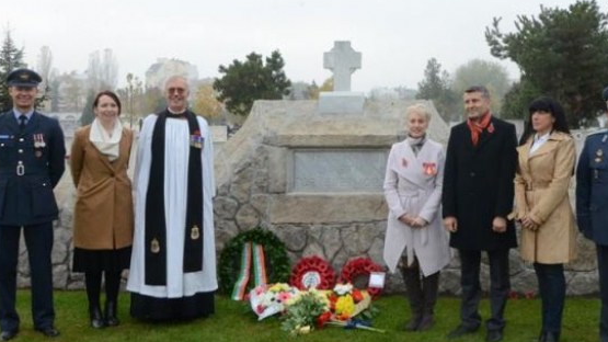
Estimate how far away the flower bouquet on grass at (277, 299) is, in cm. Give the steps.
Edges: (250, 308), (300, 291)
Physical size ≈ 37.8 cm
Apparent size = √((300 − 250)² + (308 − 291)²) = 53 px
Focal length ≈ 700 px
Distance from the camera = focal length × physical size ÷ apparent size = 700 × 37.8 ÷ 53 = 499.2 cm
